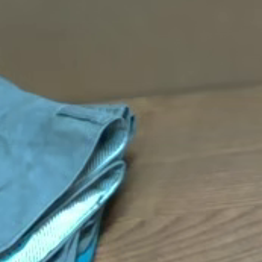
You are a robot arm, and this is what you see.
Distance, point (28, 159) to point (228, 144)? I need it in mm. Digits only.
197
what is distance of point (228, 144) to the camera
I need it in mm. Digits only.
489
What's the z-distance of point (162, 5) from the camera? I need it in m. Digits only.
0.568
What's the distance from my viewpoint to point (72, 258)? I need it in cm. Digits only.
34.2
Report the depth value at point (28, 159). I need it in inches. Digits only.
15.2
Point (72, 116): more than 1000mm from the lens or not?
no
